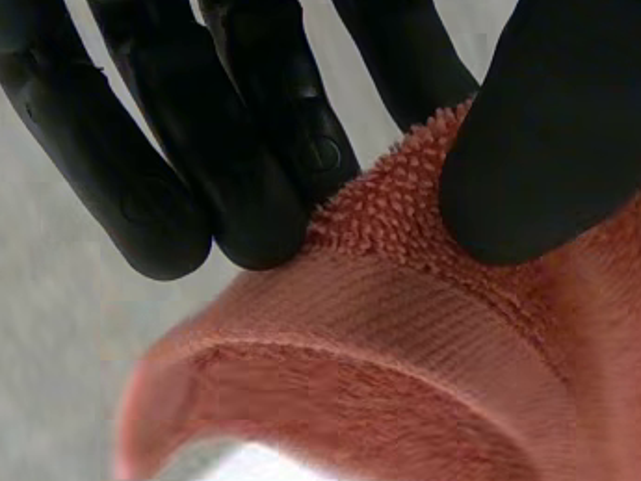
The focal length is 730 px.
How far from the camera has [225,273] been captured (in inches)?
26.50

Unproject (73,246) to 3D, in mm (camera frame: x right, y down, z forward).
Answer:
(-212, 5, 633)

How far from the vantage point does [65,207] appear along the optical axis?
62.6 cm

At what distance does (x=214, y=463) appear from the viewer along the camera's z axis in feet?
2.289

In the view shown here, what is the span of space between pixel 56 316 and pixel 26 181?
4.71 inches

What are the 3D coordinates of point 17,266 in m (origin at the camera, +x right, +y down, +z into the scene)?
(-0.256, 0.022, 0.623)

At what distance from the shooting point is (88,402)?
66.2cm

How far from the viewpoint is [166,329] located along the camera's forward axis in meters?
0.669

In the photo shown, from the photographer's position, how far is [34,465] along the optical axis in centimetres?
65.8

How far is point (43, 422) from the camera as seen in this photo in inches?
25.71

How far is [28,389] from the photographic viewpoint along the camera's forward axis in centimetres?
64.4

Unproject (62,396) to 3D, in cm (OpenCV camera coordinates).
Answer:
(-23.2, 14.1, 65.4)

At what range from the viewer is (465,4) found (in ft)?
2.271
